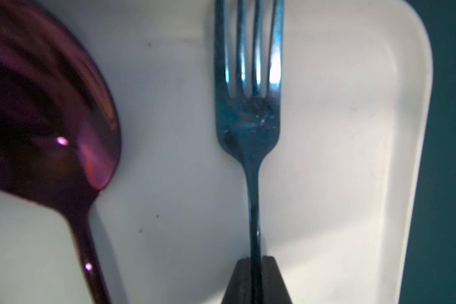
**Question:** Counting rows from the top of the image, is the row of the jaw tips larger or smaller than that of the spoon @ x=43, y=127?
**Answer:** The row number is larger for the jaw tips.

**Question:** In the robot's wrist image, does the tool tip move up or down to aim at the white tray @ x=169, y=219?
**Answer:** Move up in the image.

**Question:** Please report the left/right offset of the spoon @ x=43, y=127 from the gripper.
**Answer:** 59mm left, approximately.

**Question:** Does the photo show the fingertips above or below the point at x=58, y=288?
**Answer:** In the photo, the fingertips are above the point at x=58, y=288.

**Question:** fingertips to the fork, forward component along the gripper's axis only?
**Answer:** About 8mm along the axis.

